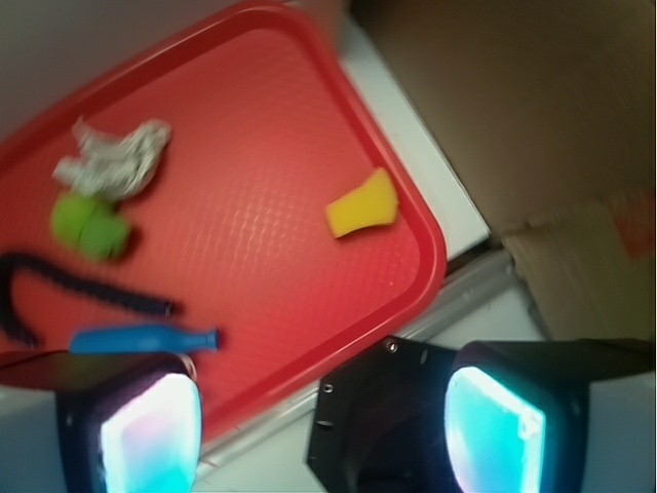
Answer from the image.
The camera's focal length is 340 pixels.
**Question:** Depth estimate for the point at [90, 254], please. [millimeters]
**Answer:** 250mm

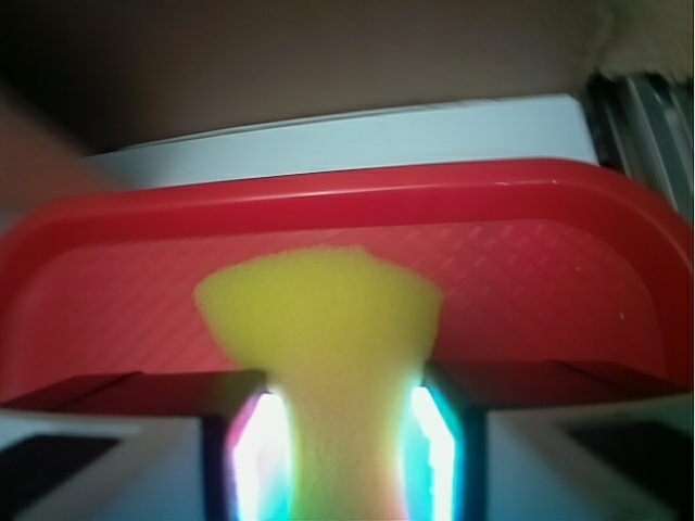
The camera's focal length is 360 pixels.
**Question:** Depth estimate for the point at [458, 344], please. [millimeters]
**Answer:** 130mm

